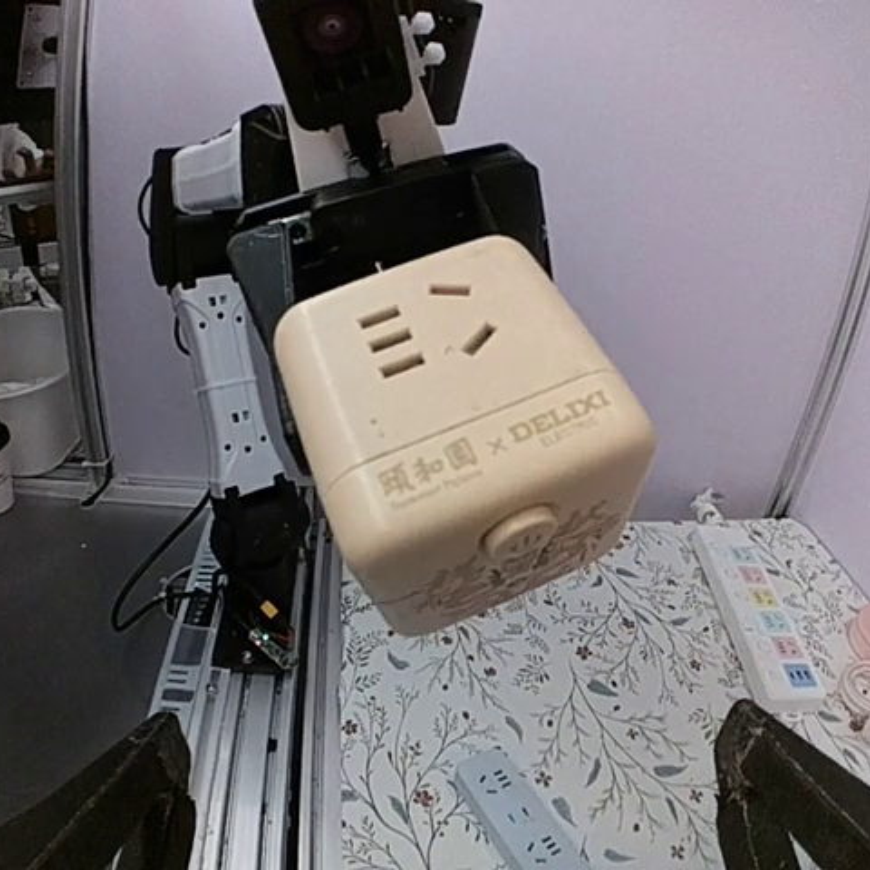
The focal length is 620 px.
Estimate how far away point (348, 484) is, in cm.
9.5
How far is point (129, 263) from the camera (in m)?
0.635
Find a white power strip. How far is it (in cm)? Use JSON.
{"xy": [787, 684], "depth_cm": 53.1}
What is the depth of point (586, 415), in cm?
9.7
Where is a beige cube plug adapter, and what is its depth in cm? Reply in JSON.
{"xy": [481, 444], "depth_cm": 9.5}
